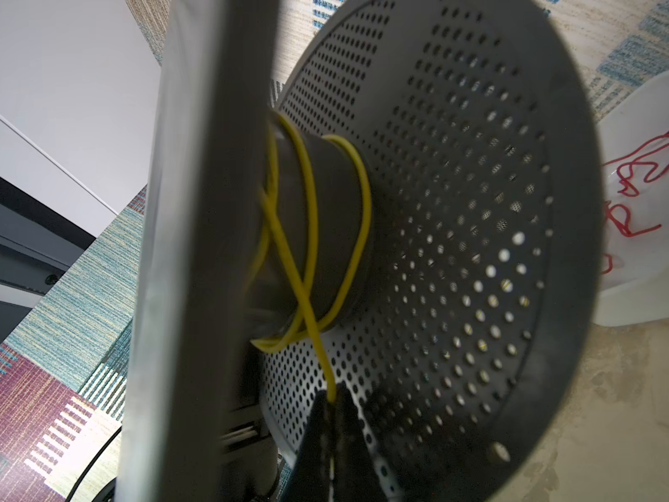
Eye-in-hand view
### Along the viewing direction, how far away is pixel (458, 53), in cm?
Roughly 7.8 cm from the viewpoint.

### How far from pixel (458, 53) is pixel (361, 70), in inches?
approx 1.7 in

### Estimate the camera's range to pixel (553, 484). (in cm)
Its depth is about 28.6 cm.

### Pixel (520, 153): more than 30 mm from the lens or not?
Yep.

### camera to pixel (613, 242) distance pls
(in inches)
12.7 in, roughly.

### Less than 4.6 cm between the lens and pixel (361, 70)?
Nope.

